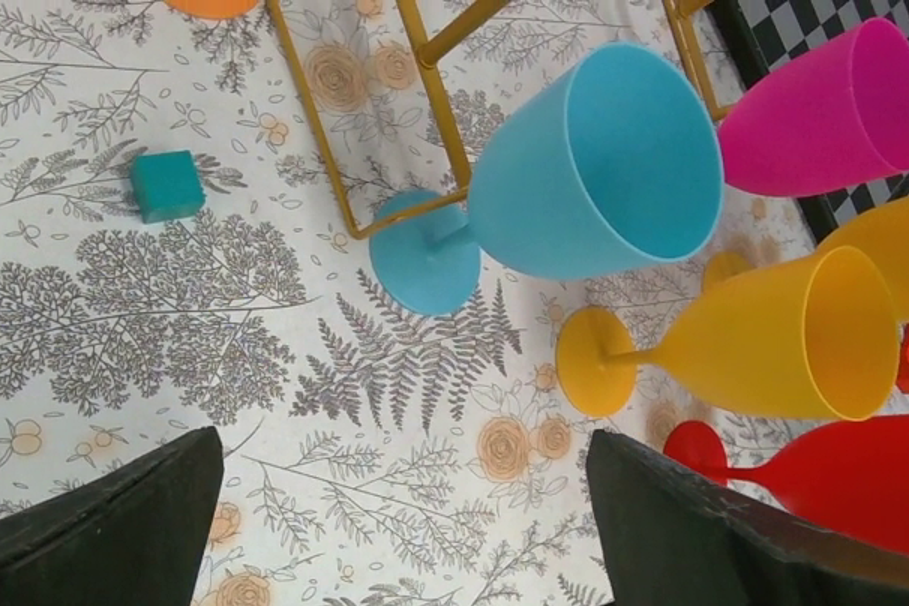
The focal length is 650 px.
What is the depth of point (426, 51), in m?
0.329
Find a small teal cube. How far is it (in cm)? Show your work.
Position in the image: (162, 173)
Edges: (159, 153), (175, 217)
Apparent span = sqrt((175 - 159)^2 + (217 - 153)^2) = 66 px
Physical span ≈ 2.9 cm
Depth = focal length * physical span / apparent span = 650 * 2.9 / 66 = 28.6 cm
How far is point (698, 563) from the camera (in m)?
0.094
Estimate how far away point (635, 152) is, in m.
0.281
